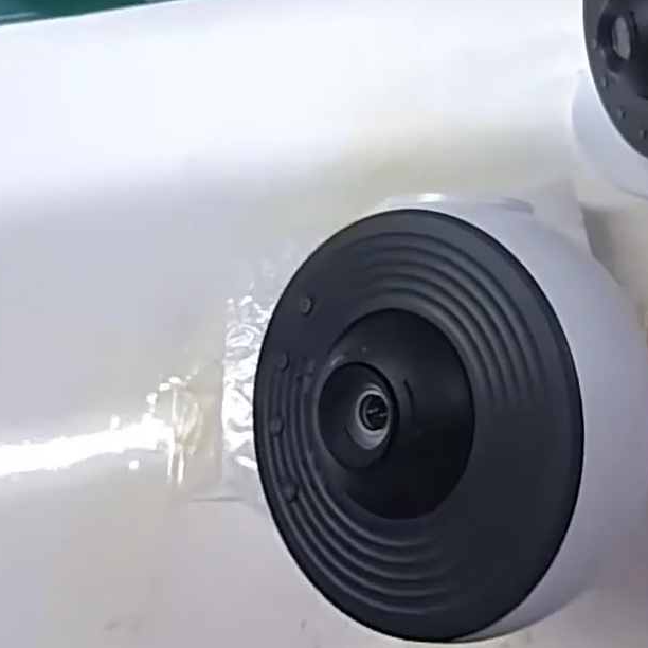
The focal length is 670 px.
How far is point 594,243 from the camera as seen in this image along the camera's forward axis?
29.0cm

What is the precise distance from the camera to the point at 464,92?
0.339m

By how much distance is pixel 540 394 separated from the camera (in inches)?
6.17

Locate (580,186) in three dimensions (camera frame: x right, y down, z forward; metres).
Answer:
(0.124, -0.066, 0.300)

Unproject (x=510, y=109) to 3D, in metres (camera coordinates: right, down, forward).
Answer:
(0.099, -0.113, 0.326)

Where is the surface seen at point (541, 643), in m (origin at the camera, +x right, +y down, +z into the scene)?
(0.083, 0.111, 0.263)

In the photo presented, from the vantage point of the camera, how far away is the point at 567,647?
0.856 ft

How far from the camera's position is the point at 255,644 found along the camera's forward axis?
0.289 meters

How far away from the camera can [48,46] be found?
400 millimetres

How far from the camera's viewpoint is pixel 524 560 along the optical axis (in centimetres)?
16.0

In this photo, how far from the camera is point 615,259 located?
28.4 centimetres

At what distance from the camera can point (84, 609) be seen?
0.308 metres

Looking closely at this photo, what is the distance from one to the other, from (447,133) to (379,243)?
0.566 feet
